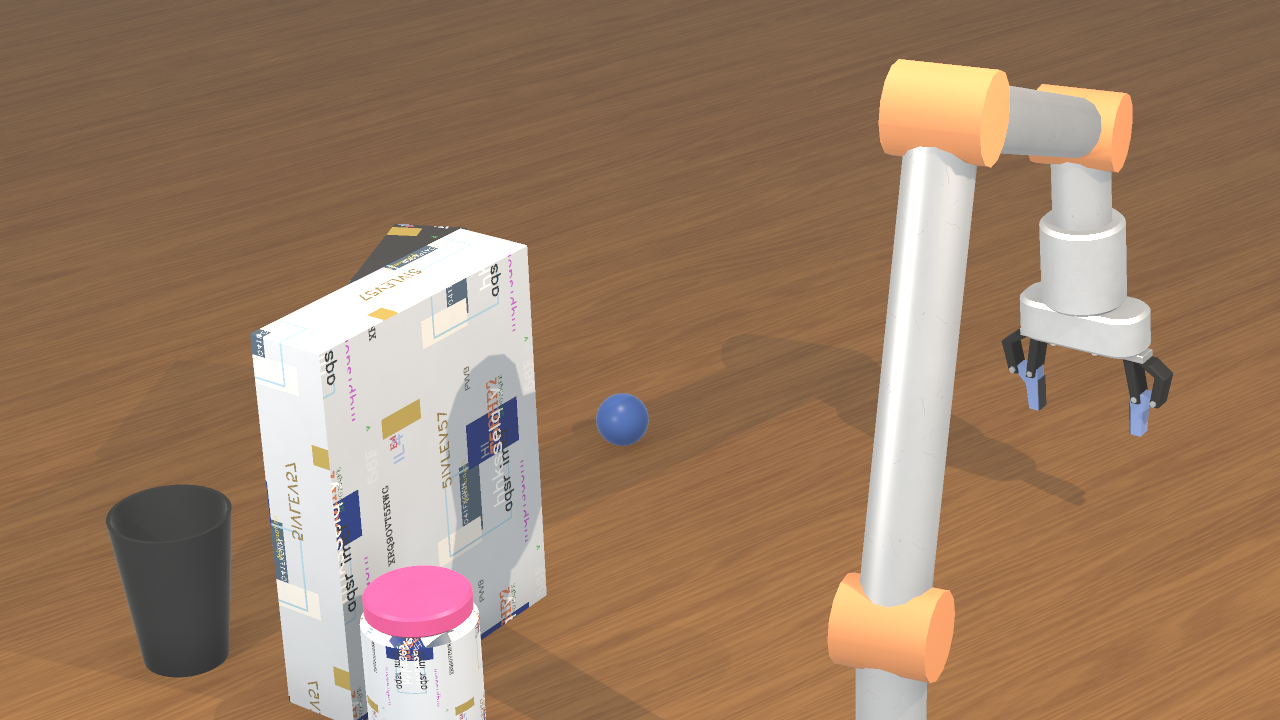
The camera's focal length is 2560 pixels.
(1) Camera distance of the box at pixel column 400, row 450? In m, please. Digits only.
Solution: 1.69
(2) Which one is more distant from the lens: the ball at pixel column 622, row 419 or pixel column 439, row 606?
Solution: ball at pixel column 622, row 419
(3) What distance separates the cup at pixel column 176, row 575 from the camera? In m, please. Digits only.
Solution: 1.74
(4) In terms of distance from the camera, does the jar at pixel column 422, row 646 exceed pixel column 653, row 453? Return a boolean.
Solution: false
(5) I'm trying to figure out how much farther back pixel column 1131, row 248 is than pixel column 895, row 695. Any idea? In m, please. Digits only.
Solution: 0.90
